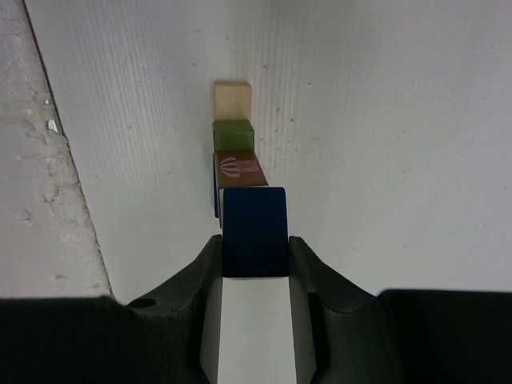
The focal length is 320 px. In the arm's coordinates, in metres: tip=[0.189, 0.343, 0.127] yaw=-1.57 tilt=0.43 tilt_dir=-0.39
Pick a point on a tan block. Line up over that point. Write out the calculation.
Tan block: pixel (232, 96)
Spot straight below the gripper: (259, 234)
Error right in the image ~ 0.000 m
Error up in the image ~ 0.041 m
Image right, in the arm's axes = (cos(yaw), sin(yaw)) = (cos(-1.57), sin(-1.57)) = (0.001, -1.000)
Image up, in the arm's axes = (-sin(yaw), cos(yaw)) = (1.000, 0.001)
Move = error right * image right + error up * image up = 0.000 * (0.001, -1.000) + 0.041 * (1.000, 0.001) = (0.041, 0.000) m
Target = tip + move = (0.189, 0.343) + (0.041, 0.000) = (0.230, 0.343) m
Length of the move = sqrt(0.041**2 + 0.000**2) = 0.041 m
Already lined up (within 0.02 m)? 0.041 >= 0.02, so no
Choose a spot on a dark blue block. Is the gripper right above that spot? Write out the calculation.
Dark blue block: pixel (254, 224)
Spot straight below the gripper: (259, 234)
Error right in the image ~ -0.003 m
Error up in the image ~ 0.012 m
Image right, in the arm's axes = (cos(yaw), sin(yaw)) = (cos(-1.57), sin(-1.57)) = (0.001, -1.000)
Image up, in the arm's axes = (-sin(yaw), cos(yaw)) = (1.000, 0.001)
Move = error right * image right + error up * image up = -0.003 * (0.001, -1.000) + 0.012 * (1.000, 0.001) = (0.012, 0.003) m
Target = tip + move = (0.189, 0.343) + (0.012, 0.003) = (0.201, 0.346) m
Length of the move = sqrt(0.012**2 + 0.003**2) = 0.012 m
Lined up (within 0.02 m)? 0.012 < 0.02, so yes
